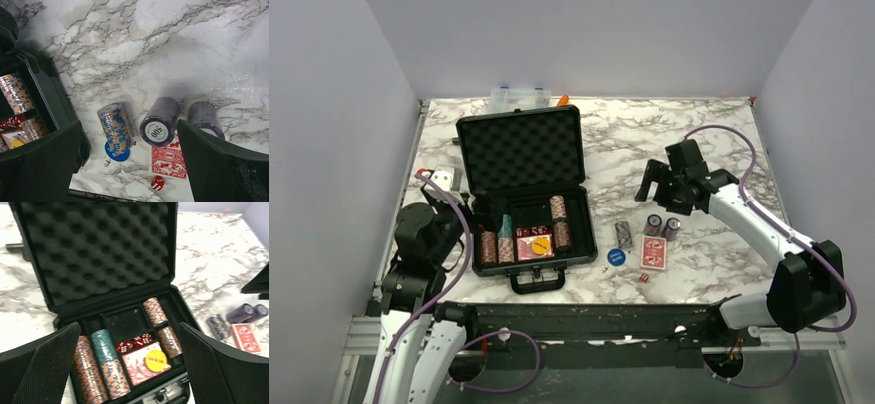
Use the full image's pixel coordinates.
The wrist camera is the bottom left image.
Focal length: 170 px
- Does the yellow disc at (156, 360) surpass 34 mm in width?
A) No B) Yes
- B
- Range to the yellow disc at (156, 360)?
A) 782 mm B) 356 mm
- B
